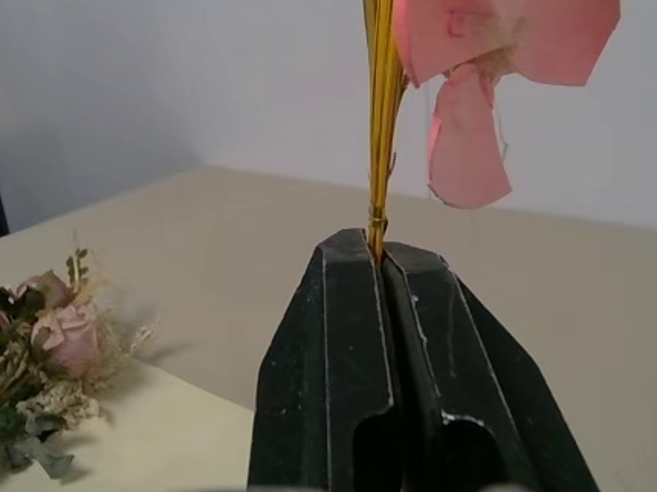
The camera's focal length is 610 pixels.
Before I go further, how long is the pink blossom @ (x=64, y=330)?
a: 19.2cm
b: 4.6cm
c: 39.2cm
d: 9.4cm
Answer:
b
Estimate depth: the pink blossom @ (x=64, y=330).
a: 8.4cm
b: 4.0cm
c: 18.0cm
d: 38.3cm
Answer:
d
